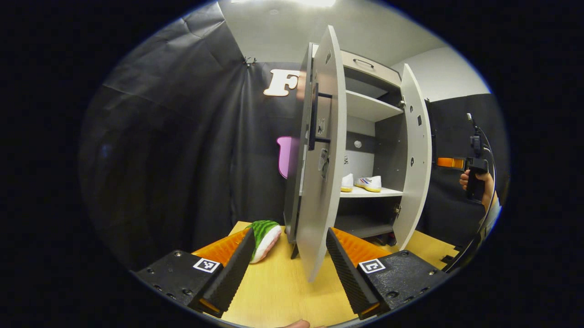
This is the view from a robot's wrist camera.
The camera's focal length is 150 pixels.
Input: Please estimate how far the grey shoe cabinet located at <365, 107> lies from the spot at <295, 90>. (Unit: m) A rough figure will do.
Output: roughly 0.51 meters
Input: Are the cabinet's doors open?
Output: Yes, the cabinet's doors are standing open.
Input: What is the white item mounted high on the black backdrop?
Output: It is a white letter F.
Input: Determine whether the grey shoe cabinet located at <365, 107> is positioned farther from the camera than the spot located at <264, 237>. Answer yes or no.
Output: yes
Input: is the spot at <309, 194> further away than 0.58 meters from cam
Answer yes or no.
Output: no
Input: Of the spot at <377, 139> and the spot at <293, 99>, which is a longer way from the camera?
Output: the spot at <293, 99>
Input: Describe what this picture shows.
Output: A fisheye view shows a gripper with black and orange jaws in front of an open grey cabinet holding white shoes, with black sheeting behind it, letters on the backdrop, a green and white item on the wooden surface, and a hand holding another device at the right.
